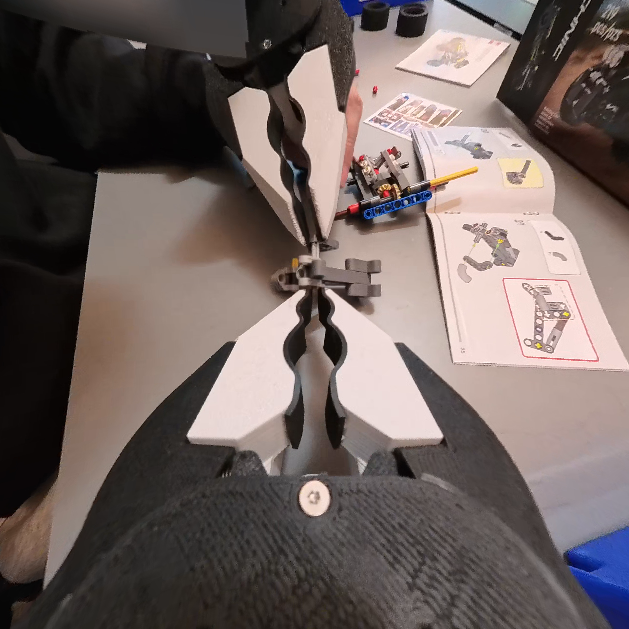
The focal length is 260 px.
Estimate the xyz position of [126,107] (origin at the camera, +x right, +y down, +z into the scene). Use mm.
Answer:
(-173, -190, 242)

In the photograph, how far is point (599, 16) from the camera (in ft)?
0.67

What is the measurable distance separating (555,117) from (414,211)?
0.17 meters

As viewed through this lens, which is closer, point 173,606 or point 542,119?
point 173,606

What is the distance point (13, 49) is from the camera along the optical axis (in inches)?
8.79

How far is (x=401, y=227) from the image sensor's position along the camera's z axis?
0.22 m

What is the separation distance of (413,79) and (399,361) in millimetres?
423

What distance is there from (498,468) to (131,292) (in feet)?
0.78

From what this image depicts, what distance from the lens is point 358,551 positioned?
4.3cm

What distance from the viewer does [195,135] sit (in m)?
0.26

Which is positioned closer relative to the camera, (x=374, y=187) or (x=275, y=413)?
(x=275, y=413)

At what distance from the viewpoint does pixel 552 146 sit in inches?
10.17

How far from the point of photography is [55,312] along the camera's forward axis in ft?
0.64

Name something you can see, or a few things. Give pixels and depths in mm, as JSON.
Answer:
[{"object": "grey lego assembly", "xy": [326, 272], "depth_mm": 149}, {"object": "partly built chassis", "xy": [391, 190], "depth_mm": 228}, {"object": "booklet", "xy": [510, 265], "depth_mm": 195}]

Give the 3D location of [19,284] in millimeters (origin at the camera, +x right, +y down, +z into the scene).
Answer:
(-205, -21, 183)

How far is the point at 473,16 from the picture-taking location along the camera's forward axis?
1.412 ft

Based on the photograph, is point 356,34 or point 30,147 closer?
point 30,147

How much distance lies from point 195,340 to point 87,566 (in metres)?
0.15
